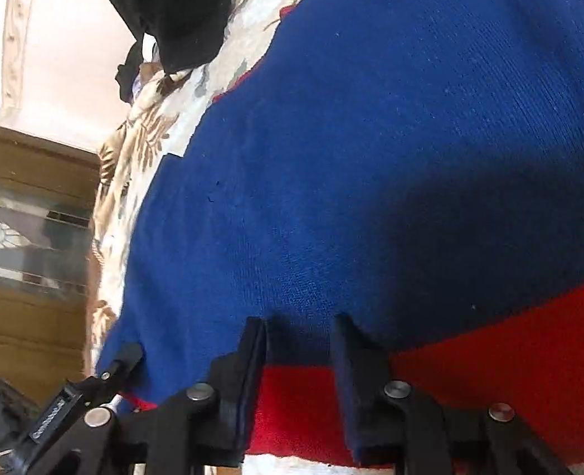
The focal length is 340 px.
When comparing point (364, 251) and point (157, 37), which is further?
point (157, 37)

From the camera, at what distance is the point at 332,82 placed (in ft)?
0.484

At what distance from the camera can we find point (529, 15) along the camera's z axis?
0.075 m

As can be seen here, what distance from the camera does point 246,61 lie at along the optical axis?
30.4 cm

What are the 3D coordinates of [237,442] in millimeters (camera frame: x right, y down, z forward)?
(-13, 47, 68)

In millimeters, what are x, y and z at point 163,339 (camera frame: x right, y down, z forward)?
(-87, 69, 215)

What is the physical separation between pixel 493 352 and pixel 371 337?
41 millimetres

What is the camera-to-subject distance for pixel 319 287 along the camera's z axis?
125mm

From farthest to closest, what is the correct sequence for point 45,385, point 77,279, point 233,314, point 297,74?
point 77,279 → point 45,385 → point 297,74 → point 233,314

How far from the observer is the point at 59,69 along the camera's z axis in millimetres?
851

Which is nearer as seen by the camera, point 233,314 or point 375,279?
point 375,279

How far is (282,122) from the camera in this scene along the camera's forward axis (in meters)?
0.169

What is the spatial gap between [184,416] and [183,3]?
0.510 m

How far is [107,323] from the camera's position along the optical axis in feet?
1.581

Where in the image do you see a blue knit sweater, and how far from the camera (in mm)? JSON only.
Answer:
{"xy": [457, 93], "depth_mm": 97}

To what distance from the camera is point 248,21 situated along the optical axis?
330 mm

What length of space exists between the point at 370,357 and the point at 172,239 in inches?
7.81

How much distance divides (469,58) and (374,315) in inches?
3.73
